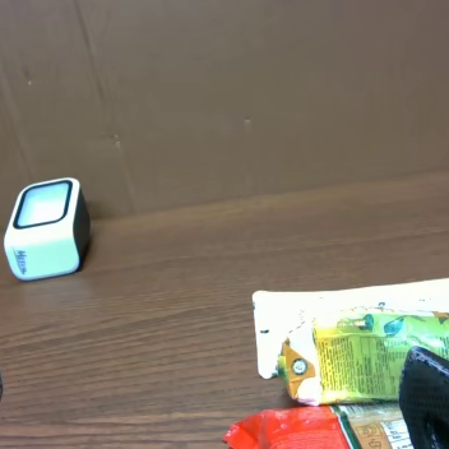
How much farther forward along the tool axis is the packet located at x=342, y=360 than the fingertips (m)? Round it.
The axial distance from the jaws to the packet located at x=342, y=360 is 0.13 metres.

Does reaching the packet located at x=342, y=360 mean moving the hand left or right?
Aligning the TCP with the packet located at x=342, y=360 requires a shift to the right.

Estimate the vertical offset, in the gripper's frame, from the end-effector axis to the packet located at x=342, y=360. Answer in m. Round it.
The gripper's vertical error to the packet located at x=342, y=360, expressed in its own frame, is 0.12 metres down.

